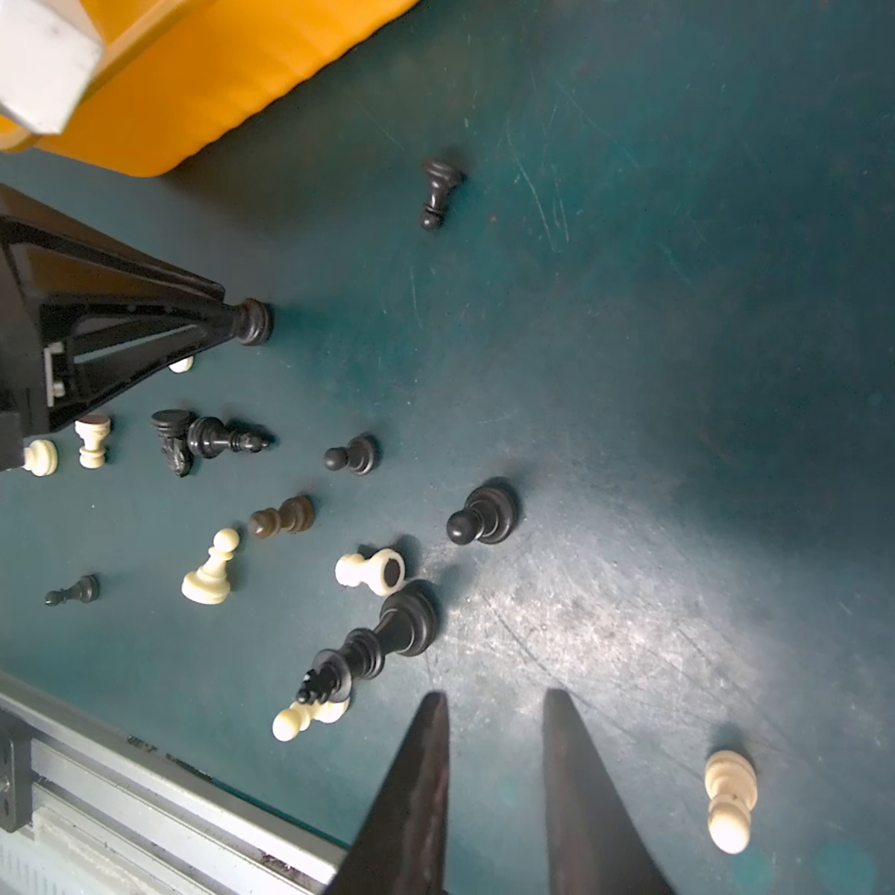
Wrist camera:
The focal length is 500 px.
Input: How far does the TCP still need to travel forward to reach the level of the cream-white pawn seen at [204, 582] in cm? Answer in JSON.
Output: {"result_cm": 13}
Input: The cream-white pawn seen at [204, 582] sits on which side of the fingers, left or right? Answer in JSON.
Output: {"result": "left"}
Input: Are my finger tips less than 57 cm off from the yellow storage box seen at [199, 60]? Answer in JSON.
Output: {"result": true}
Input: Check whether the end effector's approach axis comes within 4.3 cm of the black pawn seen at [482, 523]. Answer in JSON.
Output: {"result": true}
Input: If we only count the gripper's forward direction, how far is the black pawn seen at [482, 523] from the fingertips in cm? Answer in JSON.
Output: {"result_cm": 9}
